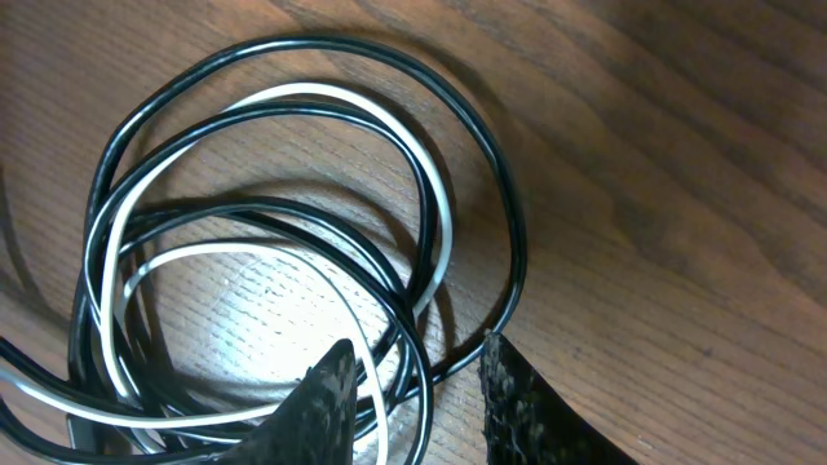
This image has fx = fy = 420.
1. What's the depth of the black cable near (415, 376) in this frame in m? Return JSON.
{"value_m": 0.137}
